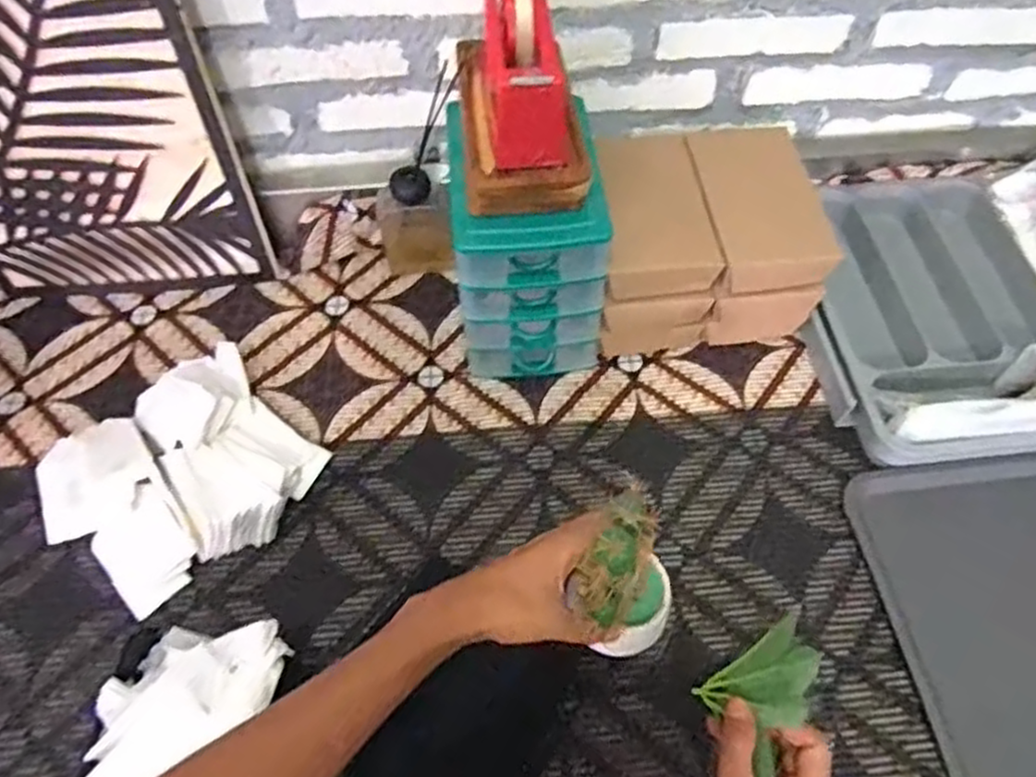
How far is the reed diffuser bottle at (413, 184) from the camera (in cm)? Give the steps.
Edge pixels: (444, 63), (440, 272)
Real size ≈ 22.4 cm
Size in pixels = √((444 - 440)² + (272 - 63)²) = 209 px
Focal length ≈ 740 px
Distance from the camera = focal length · real size / size in pixels = 740 · 22.4 / 209 = 79.3 cm
